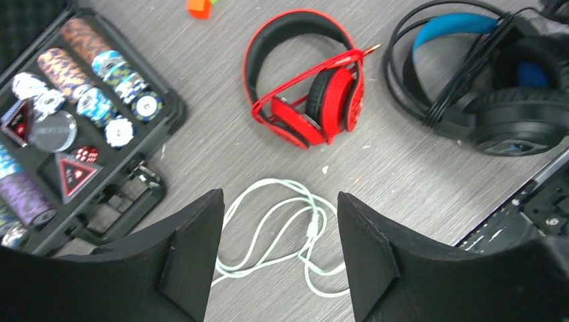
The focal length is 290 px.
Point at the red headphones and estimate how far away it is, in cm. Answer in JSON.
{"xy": [306, 129], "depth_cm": 33.5}
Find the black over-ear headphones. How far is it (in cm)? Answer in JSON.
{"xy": [512, 122], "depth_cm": 30.0}
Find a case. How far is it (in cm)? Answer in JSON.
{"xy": [34, 18], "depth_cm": 39.6}
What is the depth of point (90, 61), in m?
0.38
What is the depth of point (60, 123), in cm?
38.7
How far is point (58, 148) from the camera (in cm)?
38.5
